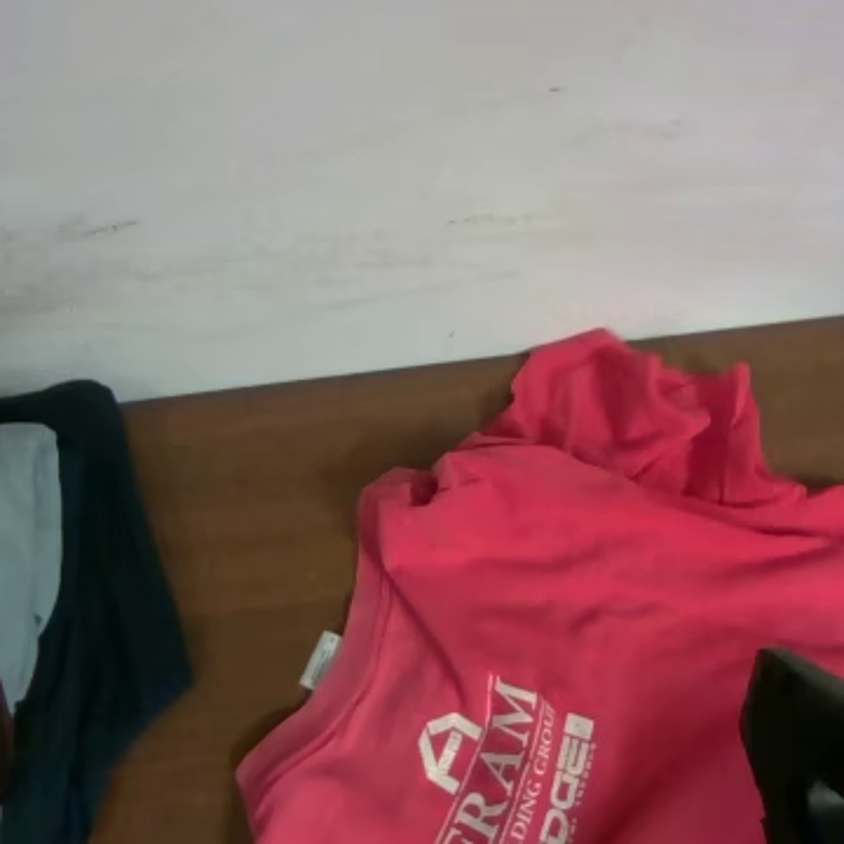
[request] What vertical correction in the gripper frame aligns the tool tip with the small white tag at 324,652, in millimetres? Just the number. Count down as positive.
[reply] 246
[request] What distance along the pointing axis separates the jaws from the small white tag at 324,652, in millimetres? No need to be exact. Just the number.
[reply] 272
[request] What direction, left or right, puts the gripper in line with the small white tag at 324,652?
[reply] left
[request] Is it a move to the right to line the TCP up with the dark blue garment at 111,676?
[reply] No.
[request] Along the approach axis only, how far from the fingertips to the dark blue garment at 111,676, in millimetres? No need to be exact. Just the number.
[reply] 245
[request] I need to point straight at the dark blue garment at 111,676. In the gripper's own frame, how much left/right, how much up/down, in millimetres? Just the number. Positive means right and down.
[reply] [-150, 240]
